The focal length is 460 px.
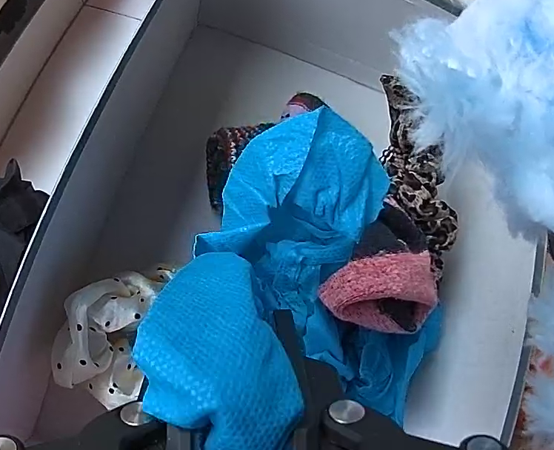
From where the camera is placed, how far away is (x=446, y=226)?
8.66 inches

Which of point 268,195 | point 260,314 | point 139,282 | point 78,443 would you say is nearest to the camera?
point 78,443

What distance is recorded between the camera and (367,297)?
0.18m

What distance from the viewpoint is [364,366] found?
20.3 centimetres

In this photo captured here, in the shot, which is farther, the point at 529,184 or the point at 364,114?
the point at 364,114

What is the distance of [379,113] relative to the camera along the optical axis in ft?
0.95

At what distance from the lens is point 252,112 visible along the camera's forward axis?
0.27 metres

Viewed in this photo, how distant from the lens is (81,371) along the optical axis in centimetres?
16.3

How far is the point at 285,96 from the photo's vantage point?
0.28 metres

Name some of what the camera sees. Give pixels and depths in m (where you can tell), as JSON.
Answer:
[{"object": "white box", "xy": [132, 92]}, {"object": "pink-cuffed sock", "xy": [380, 291], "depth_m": 0.180}, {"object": "polka-dot cloth", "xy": [95, 336], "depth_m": 0.171}, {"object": "blue cloth", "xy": [228, 373], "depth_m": 0.072}]

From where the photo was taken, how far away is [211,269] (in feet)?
0.33

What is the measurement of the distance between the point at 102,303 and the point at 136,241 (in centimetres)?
6.9

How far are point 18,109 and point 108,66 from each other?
20.3 centimetres

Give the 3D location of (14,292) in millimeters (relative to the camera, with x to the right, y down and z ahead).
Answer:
(-85, 23, 130)

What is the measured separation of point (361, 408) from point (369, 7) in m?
0.21

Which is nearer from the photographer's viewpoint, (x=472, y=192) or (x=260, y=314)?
(x=260, y=314)

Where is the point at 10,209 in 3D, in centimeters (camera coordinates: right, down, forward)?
(-27.0, -1.4, 40.7)

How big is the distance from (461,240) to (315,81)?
0.14 metres
